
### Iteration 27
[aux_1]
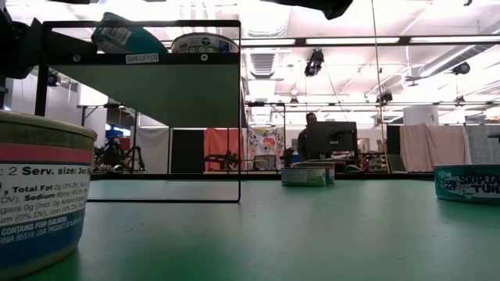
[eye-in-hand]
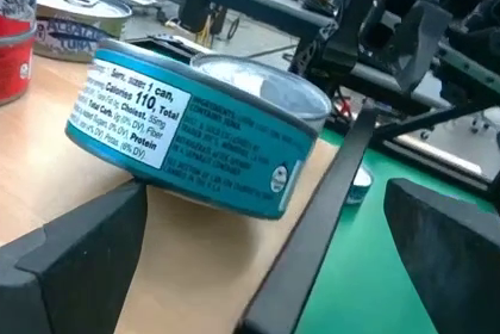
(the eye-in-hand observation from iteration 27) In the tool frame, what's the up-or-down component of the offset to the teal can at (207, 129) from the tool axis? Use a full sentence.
Looking through the wrist camera, the vertical separation between the gripper's forward line and the teal can at (207, 129) is 1.7 cm up.

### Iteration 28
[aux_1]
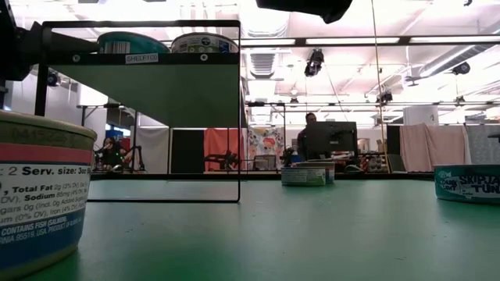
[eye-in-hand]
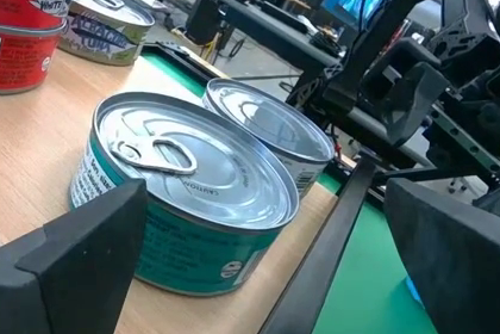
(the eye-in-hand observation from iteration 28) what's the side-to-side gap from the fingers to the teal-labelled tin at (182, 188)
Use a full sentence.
The sideways correction needed to align the end effector with the teal-labelled tin at (182, 188) is 2.7 cm left.
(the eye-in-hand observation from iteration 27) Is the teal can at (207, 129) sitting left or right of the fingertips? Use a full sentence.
With the gripper as reference, the teal can at (207, 129) sits to the left.
